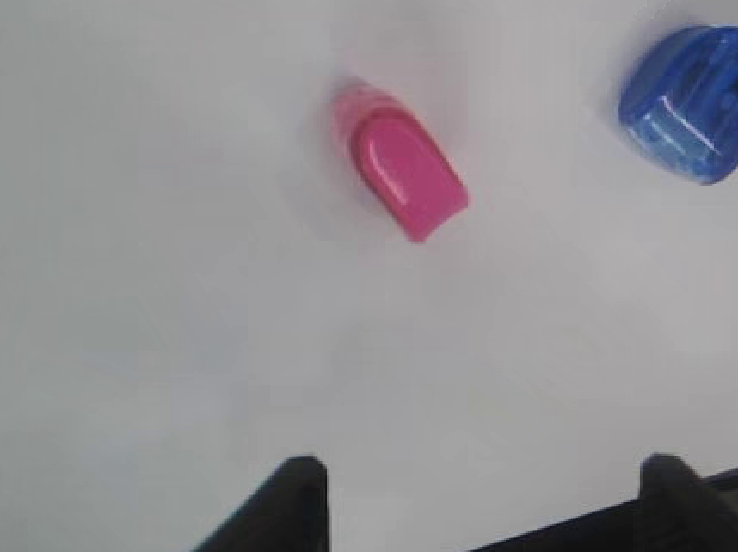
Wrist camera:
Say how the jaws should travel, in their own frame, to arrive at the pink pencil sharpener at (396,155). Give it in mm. left by 20, then up by 33, then forward by 91
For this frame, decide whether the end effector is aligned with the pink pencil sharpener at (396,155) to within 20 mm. nope
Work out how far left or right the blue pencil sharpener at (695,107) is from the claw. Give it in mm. right by 58
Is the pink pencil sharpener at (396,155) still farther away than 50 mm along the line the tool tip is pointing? yep
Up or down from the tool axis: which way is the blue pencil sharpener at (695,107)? up
